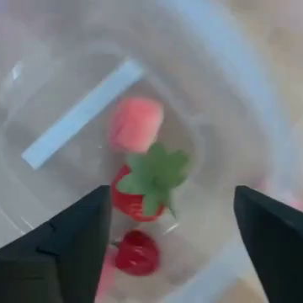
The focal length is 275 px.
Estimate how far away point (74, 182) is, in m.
0.168
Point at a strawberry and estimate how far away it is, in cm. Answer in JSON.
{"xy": [143, 193], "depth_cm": 14.9}
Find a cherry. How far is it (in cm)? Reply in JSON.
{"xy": [136, 252], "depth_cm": 16.0}
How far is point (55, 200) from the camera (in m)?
0.170
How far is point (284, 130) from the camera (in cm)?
16.8
